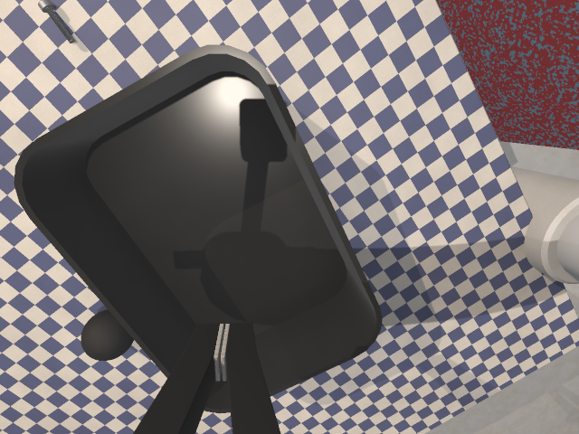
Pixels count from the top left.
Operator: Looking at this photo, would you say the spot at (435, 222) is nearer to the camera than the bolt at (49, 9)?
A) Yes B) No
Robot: B
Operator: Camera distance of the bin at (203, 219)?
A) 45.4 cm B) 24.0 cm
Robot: B
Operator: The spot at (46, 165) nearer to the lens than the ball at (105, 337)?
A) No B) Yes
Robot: B
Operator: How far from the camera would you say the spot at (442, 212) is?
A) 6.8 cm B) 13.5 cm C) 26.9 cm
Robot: C
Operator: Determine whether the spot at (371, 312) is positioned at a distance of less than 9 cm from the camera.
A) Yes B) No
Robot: B
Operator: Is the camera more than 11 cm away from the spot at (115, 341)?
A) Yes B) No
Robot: A
